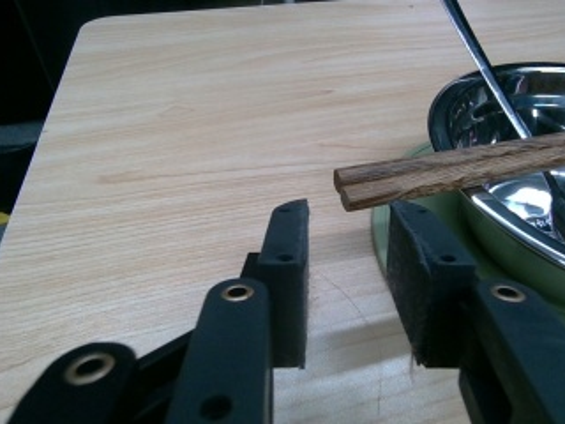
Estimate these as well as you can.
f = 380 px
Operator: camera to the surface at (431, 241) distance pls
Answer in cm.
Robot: 7.9 cm
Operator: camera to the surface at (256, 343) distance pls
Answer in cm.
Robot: 5.7 cm
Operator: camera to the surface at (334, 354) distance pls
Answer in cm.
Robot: 13.2 cm
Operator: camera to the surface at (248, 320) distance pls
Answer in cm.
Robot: 6.2 cm
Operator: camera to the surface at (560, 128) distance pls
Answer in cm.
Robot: 16.7 cm
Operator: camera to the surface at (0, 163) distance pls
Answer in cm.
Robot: 106.4 cm
